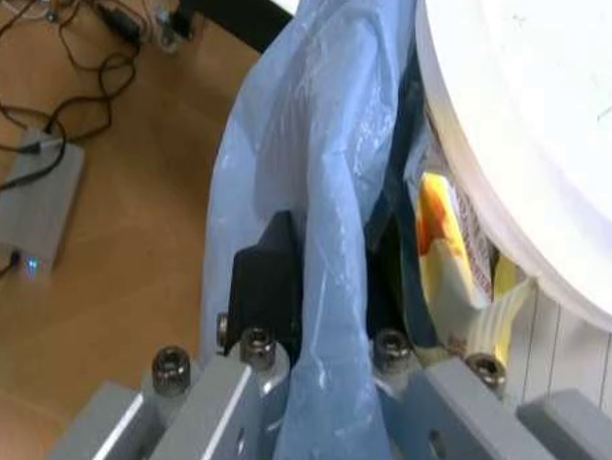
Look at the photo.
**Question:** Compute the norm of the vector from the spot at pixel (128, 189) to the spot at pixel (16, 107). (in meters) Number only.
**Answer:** 0.31

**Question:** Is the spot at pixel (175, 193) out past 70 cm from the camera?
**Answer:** yes

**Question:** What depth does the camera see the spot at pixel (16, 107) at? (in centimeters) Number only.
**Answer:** 101

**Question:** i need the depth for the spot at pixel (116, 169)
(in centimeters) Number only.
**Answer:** 108

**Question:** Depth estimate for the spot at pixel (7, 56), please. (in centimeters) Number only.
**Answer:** 106

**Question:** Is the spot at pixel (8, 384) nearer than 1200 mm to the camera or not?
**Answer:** yes

